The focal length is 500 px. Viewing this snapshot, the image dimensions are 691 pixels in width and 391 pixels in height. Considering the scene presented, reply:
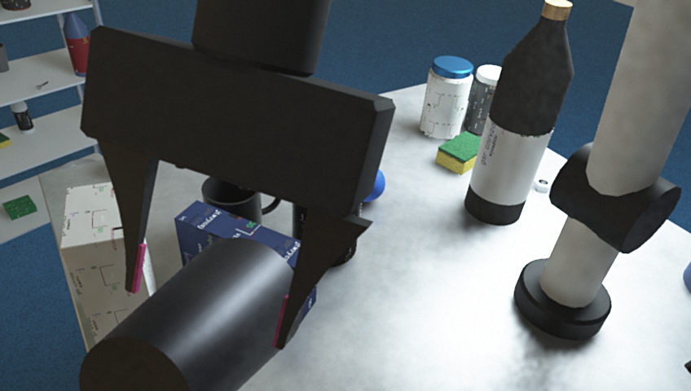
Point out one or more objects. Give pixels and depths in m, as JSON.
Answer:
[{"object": "sponge", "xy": [459, 153], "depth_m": 0.831}, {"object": "box", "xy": [100, 257], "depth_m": 0.446}, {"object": "cup", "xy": [198, 325], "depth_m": 0.241}, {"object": "jar", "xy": [481, 98], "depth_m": 0.903}]

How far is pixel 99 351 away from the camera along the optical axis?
227 mm

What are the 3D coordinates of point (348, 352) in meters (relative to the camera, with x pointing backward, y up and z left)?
(-0.545, -0.173, -0.003)

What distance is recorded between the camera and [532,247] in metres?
0.705

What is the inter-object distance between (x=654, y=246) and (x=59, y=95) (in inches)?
102.11

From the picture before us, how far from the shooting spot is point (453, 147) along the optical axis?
845 mm

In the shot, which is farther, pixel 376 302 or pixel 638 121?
pixel 376 302

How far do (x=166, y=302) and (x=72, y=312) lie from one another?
1.403 metres

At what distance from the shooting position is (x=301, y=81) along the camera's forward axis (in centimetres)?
21.1

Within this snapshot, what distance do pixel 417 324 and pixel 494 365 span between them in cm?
9.4

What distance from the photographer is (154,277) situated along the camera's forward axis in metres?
0.599

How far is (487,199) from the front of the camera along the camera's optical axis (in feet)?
2.355

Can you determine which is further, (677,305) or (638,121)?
(677,305)

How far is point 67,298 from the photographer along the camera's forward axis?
1.470 meters

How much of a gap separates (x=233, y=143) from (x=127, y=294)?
1.081ft

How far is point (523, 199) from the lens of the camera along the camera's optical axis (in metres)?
0.717

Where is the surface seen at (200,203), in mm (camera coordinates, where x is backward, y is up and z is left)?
(-589, -9, 172)

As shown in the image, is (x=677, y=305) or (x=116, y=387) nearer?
(x=116, y=387)
